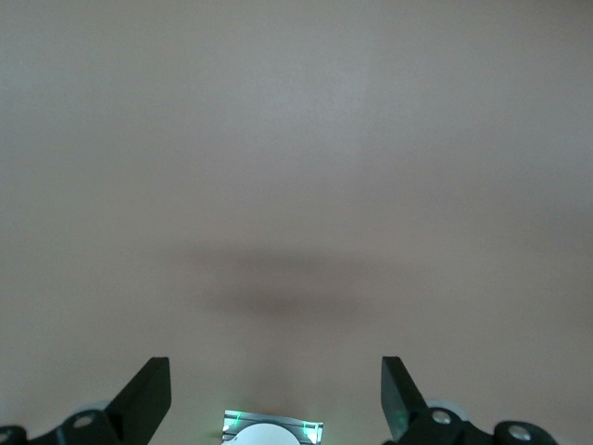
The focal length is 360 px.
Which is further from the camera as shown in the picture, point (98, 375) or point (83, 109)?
point (98, 375)

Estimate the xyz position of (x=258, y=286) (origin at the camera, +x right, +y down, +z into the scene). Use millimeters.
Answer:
(-74, 108, 646)

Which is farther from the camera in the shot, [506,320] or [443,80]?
[506,320]

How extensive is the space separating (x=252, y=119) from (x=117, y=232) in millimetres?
314

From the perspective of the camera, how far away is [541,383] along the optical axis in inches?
25.97

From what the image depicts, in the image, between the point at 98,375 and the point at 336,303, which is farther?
the point at 98,375

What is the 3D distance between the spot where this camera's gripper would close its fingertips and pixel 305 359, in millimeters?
537

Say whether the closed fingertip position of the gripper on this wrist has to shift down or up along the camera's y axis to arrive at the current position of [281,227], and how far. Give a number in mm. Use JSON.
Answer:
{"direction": "up", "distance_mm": 60}

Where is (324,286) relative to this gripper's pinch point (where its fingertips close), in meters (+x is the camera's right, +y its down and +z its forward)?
(0.056, 0.044, 0.477)

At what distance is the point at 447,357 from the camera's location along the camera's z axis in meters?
0.66

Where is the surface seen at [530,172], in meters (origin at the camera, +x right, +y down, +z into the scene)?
(0.385, -0.089, 0.593)

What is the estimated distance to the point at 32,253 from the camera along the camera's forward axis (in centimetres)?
65.0

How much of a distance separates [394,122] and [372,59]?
4.13 inches

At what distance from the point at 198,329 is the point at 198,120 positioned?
1.227ft

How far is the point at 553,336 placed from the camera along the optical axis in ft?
2.11

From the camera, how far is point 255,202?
61.9 centimetres

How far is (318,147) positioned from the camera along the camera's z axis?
59.9 centimetres

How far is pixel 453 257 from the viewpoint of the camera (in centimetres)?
62.3

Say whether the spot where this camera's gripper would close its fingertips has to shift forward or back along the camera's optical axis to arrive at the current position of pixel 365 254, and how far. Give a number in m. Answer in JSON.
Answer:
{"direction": "forward", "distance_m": 0.464}

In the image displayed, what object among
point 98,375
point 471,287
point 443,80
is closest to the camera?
point 443,80

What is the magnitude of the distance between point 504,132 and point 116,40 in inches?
25.64

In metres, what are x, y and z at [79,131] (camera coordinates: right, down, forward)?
(-0.376, -0.163, 0.608)

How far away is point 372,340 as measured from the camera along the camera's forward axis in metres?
0.66

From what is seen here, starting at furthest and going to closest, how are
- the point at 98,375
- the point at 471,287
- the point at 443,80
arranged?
1. the point at 98,375
2. the point at 471,287
3. the point at 443,80

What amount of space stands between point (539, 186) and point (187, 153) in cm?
59.5

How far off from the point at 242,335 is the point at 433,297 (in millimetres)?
353

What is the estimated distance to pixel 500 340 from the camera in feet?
2.12
